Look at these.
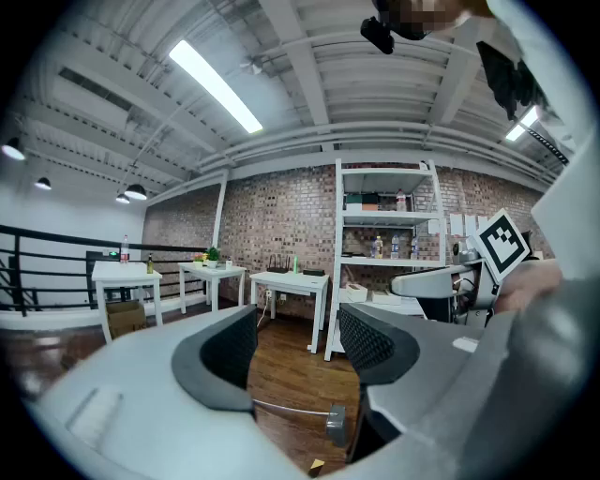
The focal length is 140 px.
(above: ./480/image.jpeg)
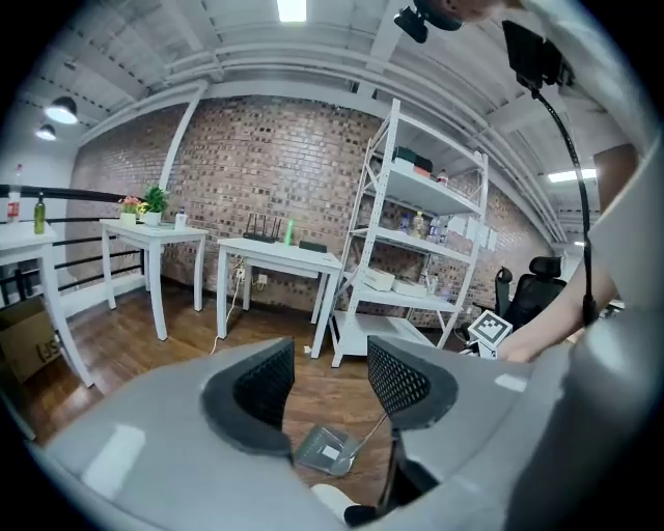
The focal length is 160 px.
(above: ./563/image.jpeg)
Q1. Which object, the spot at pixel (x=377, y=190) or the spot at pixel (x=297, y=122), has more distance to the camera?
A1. spot at pixel (x=297, y=122)

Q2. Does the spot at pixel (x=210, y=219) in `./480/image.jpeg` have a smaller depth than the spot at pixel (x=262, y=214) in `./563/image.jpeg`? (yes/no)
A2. No

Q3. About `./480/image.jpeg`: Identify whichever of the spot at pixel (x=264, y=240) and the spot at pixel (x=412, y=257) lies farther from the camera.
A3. spot at pixel (x=264, y=240)

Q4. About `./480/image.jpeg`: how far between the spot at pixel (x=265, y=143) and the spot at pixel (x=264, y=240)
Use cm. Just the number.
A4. 163

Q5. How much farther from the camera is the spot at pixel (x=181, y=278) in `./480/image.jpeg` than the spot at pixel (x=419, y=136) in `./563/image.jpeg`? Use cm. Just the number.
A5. 68

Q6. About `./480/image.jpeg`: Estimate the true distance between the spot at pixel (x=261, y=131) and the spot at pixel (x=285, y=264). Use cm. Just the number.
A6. 223

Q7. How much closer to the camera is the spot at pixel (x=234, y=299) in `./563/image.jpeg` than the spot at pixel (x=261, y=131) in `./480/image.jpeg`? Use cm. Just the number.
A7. 66

